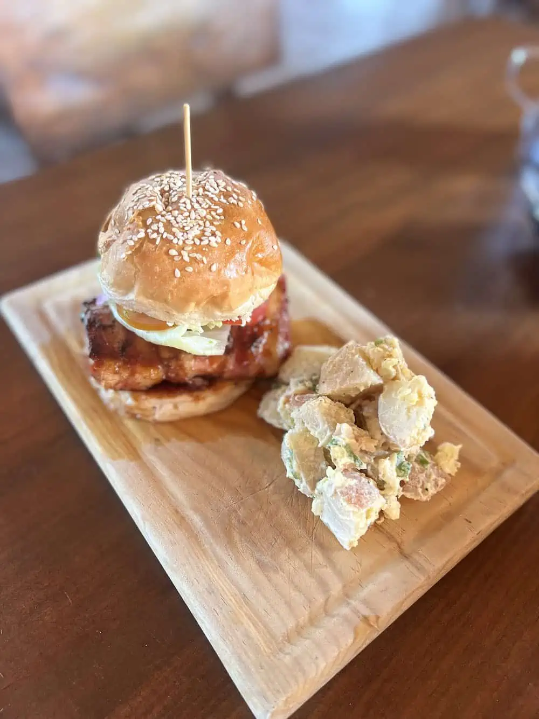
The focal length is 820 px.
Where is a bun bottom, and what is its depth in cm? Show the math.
Position in the image: (172, 401)
Edges: (105, 403), (249, 386)
Size in pixels = √((249 − 105)² + (403 − 386)²) = 145 px
Physical size ≈ 8.3 cm
Depth = focal length × physical size / size in pixels = 820 × 8.3 / 145 = 46.9 cm
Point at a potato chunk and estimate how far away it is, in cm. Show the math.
Position in the image: (347, 504)
Edges: (340, 470), (356, 545)
Size in pixels = √((356 − 340)² + (545 − 470)²) = 77 px
Physical size ≈ 3.8 cm
Depth = focal length × physical size / size in pixels = 820 × 3.8 / 77 = 40.5 cm
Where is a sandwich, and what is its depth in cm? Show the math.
Position in the image: (185, 297)
Edges: (161, 420), (211, 170)
Size in pixels = √((211 − 161)² + (420 − 170)²) = 255 px
Physical size ≈ 13.7 cm
Depth = focal length × physical size / size in pixels = 820 × 13.7 / 255 = 44.1 cm
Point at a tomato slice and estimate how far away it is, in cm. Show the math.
Position in the image: (254, 316)
Edges: (223, 323), (267, 310)
Size in pixels = √((267 − 223)² + (323 − 310)²) = 46 px
Physical size ≈ 2.7 cm
Depth = focal length × physical size / size in pixels = 820 × 2.7 / 46 = 48.1 cm
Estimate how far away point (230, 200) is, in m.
0.436
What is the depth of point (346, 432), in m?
0.411
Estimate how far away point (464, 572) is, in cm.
42.6
